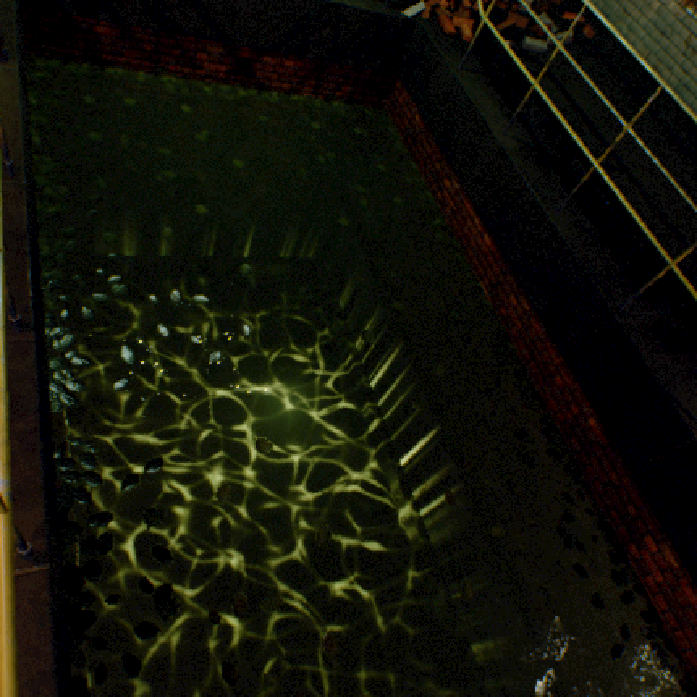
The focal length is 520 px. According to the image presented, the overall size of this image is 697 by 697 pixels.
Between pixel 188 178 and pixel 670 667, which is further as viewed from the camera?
pixel 188 178

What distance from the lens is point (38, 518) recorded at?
87.7 inches

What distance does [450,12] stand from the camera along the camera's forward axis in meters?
7.86

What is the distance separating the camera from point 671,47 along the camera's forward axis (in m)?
6.85

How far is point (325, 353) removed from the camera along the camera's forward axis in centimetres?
949

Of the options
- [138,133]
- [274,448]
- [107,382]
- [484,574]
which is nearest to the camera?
[484,574]

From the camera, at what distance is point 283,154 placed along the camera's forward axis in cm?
828

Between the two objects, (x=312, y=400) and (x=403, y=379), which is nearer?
(x=403, y=379)

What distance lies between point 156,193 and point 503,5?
18.7ft

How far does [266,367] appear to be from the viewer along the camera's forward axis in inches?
367

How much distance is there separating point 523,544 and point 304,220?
642 centimetres

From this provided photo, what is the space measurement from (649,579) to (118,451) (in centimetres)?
655

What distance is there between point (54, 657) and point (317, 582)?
5.91 meters

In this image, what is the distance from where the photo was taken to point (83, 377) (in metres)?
7.43

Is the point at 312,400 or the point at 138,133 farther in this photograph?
the point at 312,400

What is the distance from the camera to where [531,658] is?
19.3 ft

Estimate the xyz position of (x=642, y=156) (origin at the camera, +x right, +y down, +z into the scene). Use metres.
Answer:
(3.41, -2.19, 6.57)

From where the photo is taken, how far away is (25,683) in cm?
185

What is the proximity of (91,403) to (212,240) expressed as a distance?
3543mm

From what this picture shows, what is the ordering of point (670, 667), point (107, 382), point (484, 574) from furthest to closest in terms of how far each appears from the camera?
point (107, 382)
point (484, 574)
point (670, 667)

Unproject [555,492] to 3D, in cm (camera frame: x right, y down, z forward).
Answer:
(222, 158, 557)

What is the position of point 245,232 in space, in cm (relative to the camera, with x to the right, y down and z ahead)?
(-184, -199, 927)

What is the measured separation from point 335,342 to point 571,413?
16.3 feet
